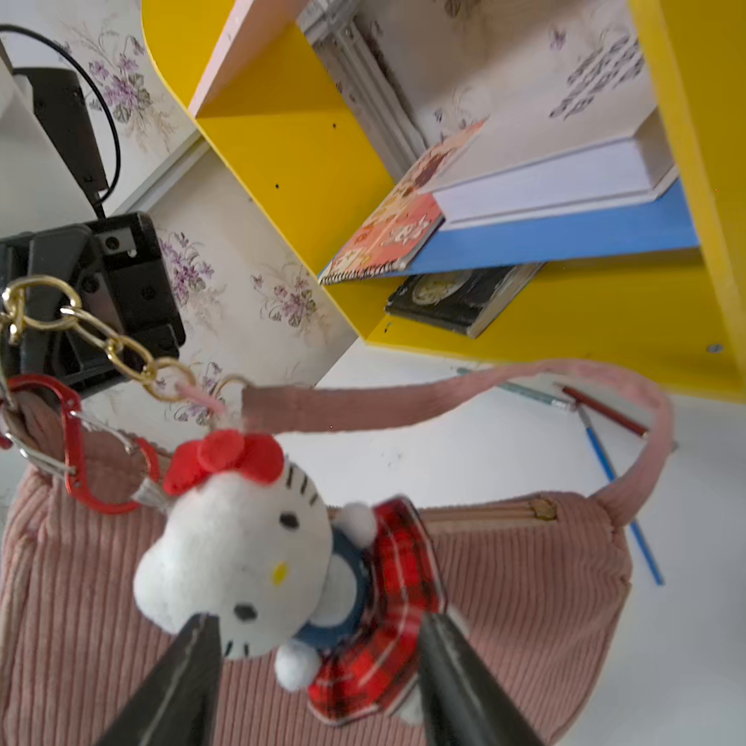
After rotating the image a quarter turn to the right, would the red clasp at (x=69, y=469) sit above or below the thin blue stick at (x=602, y=456)?
Options: below | above
above
To stack the thin blue stick at (x=602, y=456) on top of the red clasp at (x=69, y=469), which way across the picture must the thin blue stick at (x=602, y=456) be moved, right or left?
Options: right | left
left
Assuming x increases rightward, does the pink bag at (x=65, y=585) have a smaller x-coordinate than the image's centre pixel?
Options: yes | no
yes
If the camera focused exactly on the red clasp at (x=69, y=469), would the thin blue stick at (x=602, y=456) be blurred because it lies in front of the focus or behind the focus?
Options: behind the focus | in front of the focus
behind the focus
